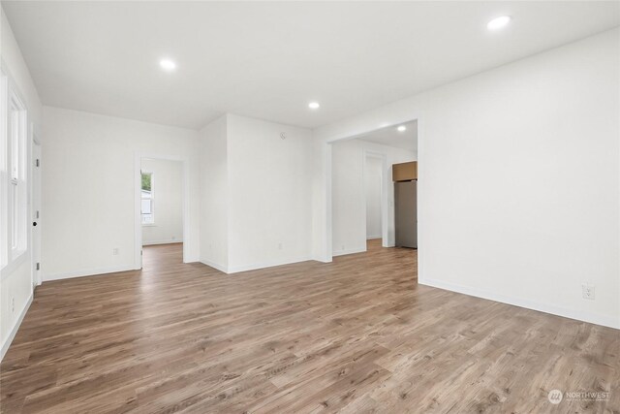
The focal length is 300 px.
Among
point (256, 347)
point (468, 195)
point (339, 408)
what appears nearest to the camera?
point (339, 408)

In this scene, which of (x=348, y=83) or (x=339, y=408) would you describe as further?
(x=348, y=83)

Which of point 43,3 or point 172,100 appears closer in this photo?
point 43,3

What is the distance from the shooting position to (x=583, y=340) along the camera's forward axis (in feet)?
7.75

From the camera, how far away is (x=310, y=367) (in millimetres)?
1999

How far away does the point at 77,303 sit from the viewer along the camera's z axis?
3.39 meters

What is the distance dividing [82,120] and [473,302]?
20.4 ft

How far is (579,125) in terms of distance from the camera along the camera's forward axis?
2.79 m

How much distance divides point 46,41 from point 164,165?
650cm

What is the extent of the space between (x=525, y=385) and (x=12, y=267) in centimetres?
392

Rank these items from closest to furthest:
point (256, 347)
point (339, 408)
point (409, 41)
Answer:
point (339, 408), point (256, 347), point (409, 41)

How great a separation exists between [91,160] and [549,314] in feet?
21.4

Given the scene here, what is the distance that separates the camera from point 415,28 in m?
2.59

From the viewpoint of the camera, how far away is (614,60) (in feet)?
8.59

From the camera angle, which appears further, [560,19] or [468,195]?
[468,195]

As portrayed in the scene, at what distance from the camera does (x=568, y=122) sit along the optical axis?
9.38ft

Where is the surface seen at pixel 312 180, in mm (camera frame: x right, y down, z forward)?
(49, -532, 6035)

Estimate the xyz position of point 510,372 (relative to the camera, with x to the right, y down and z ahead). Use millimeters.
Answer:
(1302, 1078, 1931)

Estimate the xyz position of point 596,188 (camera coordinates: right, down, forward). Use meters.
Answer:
(2.61, -0.17, 2.70)

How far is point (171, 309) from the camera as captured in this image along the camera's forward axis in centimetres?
317

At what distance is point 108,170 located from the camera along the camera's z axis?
5016mm

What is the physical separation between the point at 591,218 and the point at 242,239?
444 cm

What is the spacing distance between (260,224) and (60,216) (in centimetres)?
306
